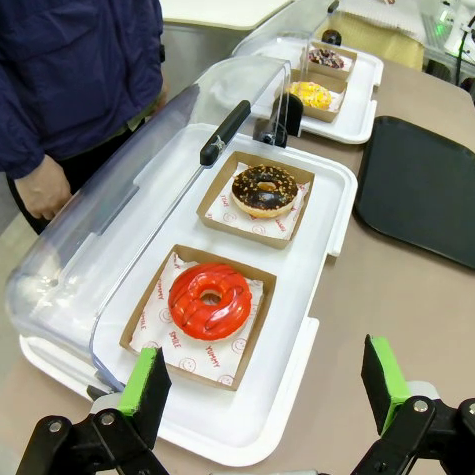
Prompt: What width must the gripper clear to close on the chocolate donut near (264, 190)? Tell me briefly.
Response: The chocolate donut near (264, 190) is approximately 9.2 centimeters in width.

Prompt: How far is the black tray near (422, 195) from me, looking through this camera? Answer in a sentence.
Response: Seen from the camera, the black tray near (422, 195) lies at a depth of 56.4 centimeters.

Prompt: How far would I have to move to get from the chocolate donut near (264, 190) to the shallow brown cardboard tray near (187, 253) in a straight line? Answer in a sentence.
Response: The vector from the chocolate donut near (264, 190) to the shallow brown cardboard tray near (187, 253) has a length of 14.8 centimeters.

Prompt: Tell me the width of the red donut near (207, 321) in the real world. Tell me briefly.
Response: Width-wise, the red donut near (207, 321) comes in at 8.8 centimeters.

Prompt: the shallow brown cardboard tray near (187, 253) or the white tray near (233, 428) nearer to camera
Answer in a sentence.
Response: Weighing the shallow brown cardboard tray near (187, 253) against the white tray near (233, 428) for camera distance, the nearer is the white tray.

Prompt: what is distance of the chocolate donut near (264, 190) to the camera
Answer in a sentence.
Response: From the viewpoint of this photo, the chocolate donut near (264, 190) is 50.4 centimeters away.

